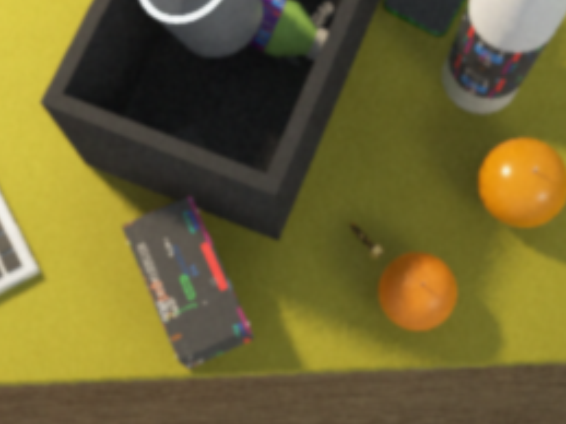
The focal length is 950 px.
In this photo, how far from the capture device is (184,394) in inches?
61.75

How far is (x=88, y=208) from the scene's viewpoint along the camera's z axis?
35.49 inches

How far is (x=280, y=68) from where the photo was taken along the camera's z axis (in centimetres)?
93.1

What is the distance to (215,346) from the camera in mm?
800

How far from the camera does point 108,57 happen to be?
2.682 ft

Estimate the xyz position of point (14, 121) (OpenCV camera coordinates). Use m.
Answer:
(-0.260, -0.088, 0.923)

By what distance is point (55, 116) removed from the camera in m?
0.77

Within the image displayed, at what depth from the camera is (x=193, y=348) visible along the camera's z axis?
792mm

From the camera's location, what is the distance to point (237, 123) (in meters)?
0.92

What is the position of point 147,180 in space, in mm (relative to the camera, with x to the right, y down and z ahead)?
(-123, -29, 865)

